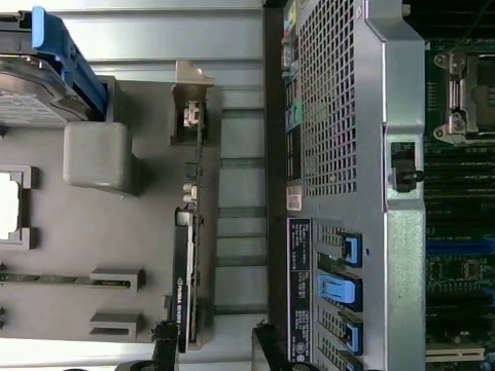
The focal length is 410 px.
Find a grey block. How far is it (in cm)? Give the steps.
Position in the image: (100, 154)
Opposite edges: (100, 189), (103, 122)
Span in pixels = sqrt((103 - 100)^2 + (189 - 122)^2) = 67 px
True span: about 3.0 cm
Depth = focal length * true span / span in pixels = 410 * 3.0 / 67 = 18.4 cm
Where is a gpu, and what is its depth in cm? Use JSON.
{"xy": [188, 247], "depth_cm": 24.8}
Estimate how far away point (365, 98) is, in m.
0.17
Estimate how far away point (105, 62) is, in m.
0.33
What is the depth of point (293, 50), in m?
0.28
